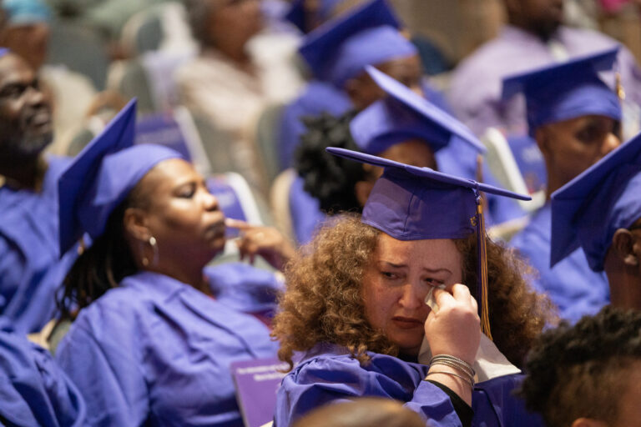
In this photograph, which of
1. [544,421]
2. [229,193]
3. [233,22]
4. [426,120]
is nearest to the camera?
[544,421]

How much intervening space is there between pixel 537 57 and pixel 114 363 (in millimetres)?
5913

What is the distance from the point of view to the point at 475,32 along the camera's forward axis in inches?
537

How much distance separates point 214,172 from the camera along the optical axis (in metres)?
9.10

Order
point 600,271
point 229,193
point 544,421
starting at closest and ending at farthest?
point 544,421
point 600,271
point 229,193

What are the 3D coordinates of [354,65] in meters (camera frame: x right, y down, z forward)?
(0.15, -0.67, 8.25)

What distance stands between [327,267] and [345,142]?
2961 millimetres

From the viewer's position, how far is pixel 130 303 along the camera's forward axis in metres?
5.23

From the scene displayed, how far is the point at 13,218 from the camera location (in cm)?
617

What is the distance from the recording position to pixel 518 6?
1077 cm

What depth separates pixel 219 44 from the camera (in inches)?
428

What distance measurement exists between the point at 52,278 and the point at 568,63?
1.90 metres

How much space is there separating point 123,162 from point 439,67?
289 inches

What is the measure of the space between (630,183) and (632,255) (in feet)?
0.58

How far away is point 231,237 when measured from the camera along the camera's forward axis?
282 inches

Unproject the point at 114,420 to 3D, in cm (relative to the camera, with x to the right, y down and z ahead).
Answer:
(-54, 55, 479)

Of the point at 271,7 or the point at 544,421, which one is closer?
the point at 544,421

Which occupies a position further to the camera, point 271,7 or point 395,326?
point 271,7

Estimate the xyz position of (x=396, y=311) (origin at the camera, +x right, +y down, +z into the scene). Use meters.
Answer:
(0.16, 0.21, 3.82)

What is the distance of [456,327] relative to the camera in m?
3.60

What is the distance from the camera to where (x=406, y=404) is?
342 cm

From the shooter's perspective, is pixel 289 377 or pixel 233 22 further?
pixel 233 22

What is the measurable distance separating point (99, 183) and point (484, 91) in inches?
185
